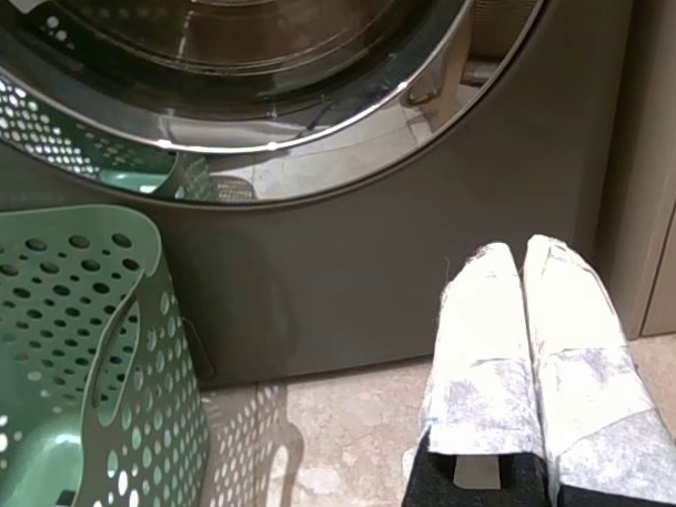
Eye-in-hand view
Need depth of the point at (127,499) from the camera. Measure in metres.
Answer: Around 0.58 metres.
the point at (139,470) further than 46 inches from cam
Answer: No.
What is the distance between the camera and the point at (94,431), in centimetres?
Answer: I'd estimate 52 centimetres.
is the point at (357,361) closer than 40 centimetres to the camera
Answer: No.
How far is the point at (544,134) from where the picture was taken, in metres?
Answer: It's 0.67 metres away.
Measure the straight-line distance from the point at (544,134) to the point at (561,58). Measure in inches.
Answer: About 3 inches.
